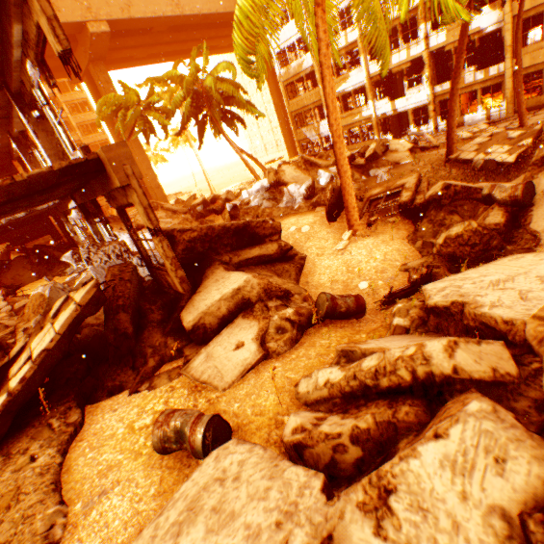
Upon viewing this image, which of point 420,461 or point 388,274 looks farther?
point 388,274

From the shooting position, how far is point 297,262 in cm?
907

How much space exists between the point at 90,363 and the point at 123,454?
3183 millimetres

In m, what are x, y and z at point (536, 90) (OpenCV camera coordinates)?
(21.35, -14.57, 24.85)

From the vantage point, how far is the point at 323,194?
49.4ft

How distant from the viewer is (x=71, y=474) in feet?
13.9

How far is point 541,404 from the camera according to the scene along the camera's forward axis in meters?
2.52

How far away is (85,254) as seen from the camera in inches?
331

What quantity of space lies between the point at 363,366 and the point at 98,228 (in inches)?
363

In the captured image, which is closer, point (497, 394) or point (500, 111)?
point (497, 394)

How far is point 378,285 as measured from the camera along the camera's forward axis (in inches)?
289

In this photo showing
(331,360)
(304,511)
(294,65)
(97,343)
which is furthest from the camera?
(294,65)

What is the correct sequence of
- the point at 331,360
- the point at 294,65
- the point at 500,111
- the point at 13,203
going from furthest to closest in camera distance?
the point at 294,65
the point at 500,111
the point at 13,203
the point at 331,360

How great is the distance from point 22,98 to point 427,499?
1156 cm

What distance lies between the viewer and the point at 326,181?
16713 millimetres

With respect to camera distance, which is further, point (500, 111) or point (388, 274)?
point (500, 111)

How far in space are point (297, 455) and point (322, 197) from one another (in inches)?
509

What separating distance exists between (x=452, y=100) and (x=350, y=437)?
53.3 feet

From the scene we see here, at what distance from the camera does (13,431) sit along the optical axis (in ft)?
16.9

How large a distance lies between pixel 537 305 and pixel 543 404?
126 centimetres

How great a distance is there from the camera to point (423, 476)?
6.49 feet

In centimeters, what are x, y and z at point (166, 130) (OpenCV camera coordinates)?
(-866, -1157, 2553)

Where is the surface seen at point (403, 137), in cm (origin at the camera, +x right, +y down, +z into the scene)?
(1163, -1185, 2721)
